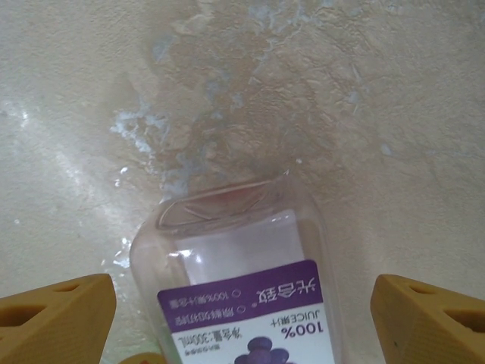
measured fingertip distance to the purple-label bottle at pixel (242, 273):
5mm
